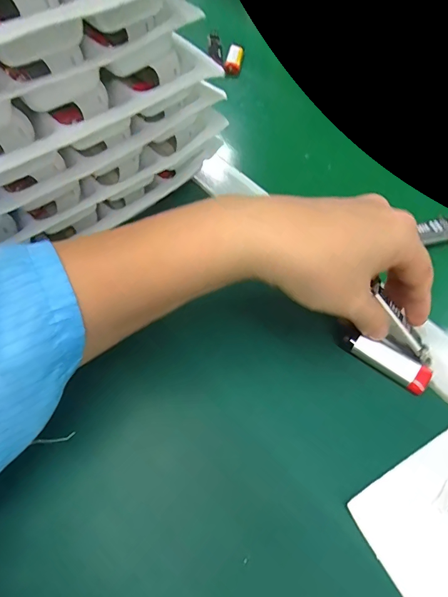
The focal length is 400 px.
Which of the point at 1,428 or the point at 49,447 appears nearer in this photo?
the point at 1,428

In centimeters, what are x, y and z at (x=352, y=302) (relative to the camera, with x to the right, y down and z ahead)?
(6.5, 0.2, 20.1)

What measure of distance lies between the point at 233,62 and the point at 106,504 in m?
0.46

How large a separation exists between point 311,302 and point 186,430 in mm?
118

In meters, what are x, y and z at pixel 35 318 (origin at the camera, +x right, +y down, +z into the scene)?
(-0.081, 0.009, 0.171)

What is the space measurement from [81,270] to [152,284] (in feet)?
0.11

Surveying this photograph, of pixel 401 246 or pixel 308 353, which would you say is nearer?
pixel 401 246

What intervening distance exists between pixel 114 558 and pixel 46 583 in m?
0.04

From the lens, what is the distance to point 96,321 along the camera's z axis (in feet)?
0.61

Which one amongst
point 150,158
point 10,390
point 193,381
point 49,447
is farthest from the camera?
point 150,158

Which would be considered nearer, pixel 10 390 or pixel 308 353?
pixel 10 390

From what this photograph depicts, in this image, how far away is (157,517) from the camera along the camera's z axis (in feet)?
0.78

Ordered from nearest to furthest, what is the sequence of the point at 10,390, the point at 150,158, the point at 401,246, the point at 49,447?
1. the point at 10,390
2. the point at 401,246
3. the point at 49,447
4. the point at 150,158

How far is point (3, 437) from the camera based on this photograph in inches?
6.79

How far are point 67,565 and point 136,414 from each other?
8.3 cm

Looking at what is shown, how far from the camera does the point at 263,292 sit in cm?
25.1

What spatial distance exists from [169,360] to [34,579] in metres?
0.13

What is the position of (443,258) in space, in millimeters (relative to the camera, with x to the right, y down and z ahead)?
(442, -80, 799)

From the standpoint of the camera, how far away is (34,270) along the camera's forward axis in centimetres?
17.8

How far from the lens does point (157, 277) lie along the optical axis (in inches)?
7.12

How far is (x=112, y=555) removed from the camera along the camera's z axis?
0.729 feet

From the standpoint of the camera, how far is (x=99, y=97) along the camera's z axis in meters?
0.23

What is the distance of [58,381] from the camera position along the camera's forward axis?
7.26 inches
